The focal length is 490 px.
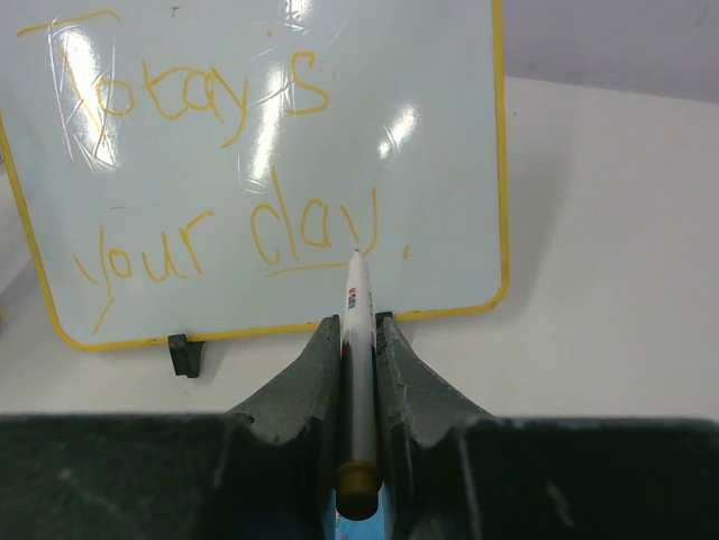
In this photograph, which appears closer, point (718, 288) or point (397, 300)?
point (397, 300)

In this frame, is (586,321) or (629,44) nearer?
(586,321)

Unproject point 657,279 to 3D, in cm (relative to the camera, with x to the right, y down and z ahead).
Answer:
(25.4, 0.8, 40.7)

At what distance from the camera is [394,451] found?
0.073m

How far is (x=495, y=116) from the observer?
0.332 m

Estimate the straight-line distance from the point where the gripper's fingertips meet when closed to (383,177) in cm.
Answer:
21.1

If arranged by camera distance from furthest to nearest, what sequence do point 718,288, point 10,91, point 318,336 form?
1. point 718,288
2. point 10,91
3. point 318,336

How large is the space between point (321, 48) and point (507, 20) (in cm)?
37.1

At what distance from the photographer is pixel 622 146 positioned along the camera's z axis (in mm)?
515

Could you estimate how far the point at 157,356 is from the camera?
398mm

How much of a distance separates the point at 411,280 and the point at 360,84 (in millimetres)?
142

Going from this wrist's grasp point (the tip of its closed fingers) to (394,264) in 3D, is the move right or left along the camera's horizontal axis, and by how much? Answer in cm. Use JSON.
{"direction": "right", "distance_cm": 2.6}

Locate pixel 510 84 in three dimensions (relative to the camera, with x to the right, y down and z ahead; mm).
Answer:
(188, -230, 601)

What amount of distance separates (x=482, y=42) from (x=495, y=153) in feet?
0.240

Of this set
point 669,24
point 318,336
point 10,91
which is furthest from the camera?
point 669,24

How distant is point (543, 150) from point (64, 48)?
1.450ft

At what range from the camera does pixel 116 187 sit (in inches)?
13.57

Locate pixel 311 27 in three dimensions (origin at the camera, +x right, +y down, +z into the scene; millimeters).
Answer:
(-31, -158, 317)

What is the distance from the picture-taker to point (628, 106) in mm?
558

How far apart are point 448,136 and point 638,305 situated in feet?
0.704

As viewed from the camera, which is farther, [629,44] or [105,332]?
[629,44]

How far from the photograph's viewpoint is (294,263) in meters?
0.359

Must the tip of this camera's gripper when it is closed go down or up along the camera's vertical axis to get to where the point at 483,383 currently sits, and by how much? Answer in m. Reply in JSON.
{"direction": "down", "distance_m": 0.067}

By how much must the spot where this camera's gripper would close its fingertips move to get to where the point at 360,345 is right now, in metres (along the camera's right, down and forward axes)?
(0.000, 0.003, -0.016)

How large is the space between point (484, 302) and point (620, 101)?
0.365 meters

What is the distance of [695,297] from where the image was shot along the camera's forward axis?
39.4cm

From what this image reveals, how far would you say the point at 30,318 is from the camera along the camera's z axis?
430 mm
